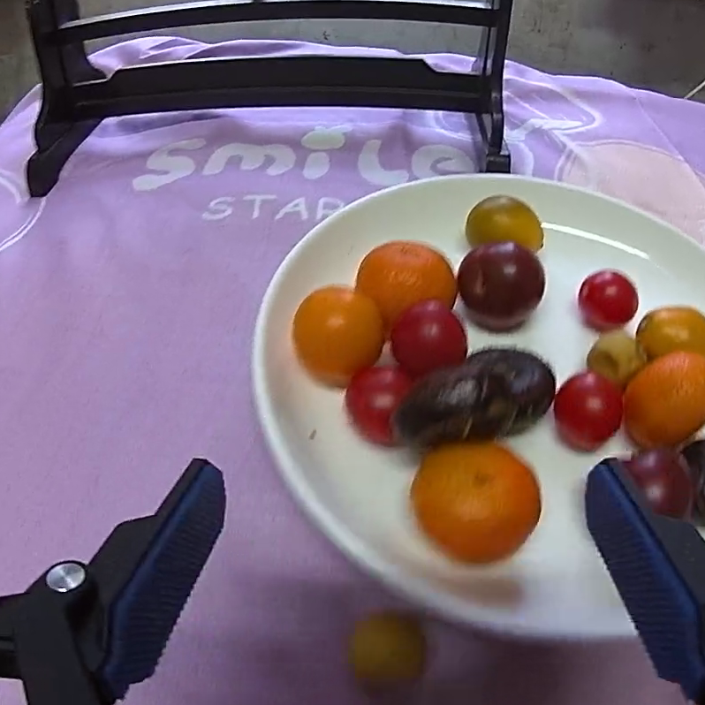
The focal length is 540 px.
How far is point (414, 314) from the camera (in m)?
0.21
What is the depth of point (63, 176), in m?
0.35
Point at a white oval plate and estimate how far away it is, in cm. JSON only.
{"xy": [350, 484], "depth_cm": 19.2}
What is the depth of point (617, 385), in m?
0.21
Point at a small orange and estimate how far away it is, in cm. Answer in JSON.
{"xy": [473, 492], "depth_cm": 16.3}
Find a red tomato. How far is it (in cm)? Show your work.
Position in the image: (586, 405)
Opposite edges: (561, 436), (613, 384)
Apparent size = √((613 - 561)² + (436 - 384)²) = 74 px
Physical size ≈ 2.9 cm
Distance = focal length · physical size / apparent size = 540 · 2.9 / 74 = 21.2 cm
